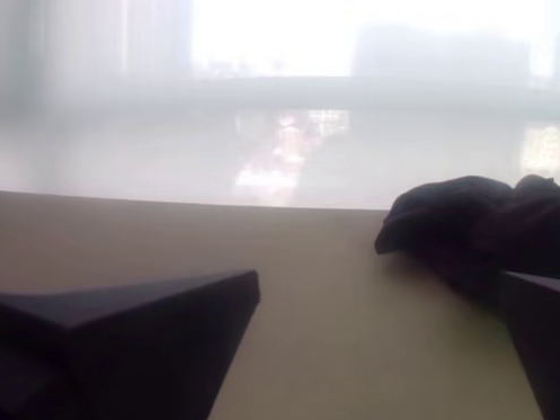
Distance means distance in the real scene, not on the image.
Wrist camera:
Going straight from the spot at x=179, y=52 to the spot at x=125, y=241 covers 37.0 cm.
Between the spot at x=293, y=325 and the spot at x=179, y=52, the one closer to the camera is the spot at x=293, y=325.
The camera's distance to the spot at x=125, y=241 comes out to 50.3 cm.
In the real scene, the spot at x=397, y=184 and the spot at x=251, y=341 are separated by 44.6 cm, point to point.
Given the spot at x=251, y=341 and the spot at x=357, y=89, the farther one from the lens is the spot at x=357, y=89.
Of the pair the spot at x=397, y=184 and the spot at x=454, y=322, the one farther out is the spot at x=397, y=184.
